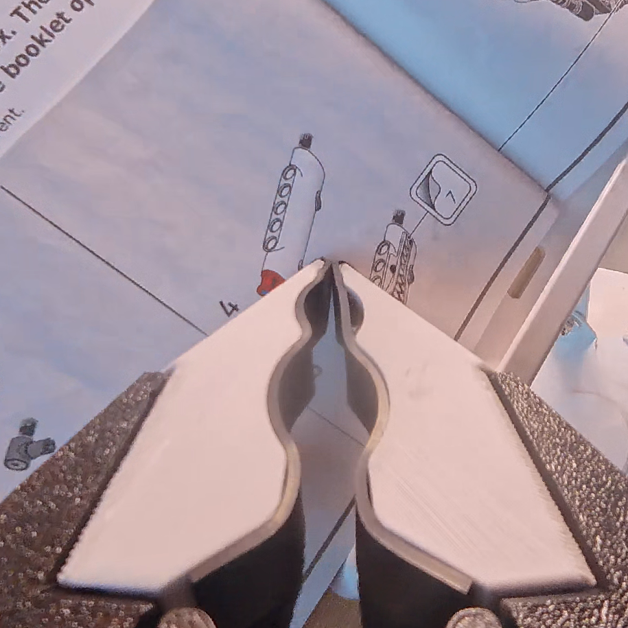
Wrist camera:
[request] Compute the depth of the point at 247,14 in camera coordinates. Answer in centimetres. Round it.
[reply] 15 cm
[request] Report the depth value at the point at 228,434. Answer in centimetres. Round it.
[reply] 8 cm
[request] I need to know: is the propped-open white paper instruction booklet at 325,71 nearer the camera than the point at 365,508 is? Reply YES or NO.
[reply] NO
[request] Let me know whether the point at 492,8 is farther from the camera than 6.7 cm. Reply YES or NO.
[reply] YES
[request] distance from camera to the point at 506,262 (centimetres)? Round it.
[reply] 16 cm
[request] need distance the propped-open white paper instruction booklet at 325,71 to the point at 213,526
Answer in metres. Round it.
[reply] 0.12 m
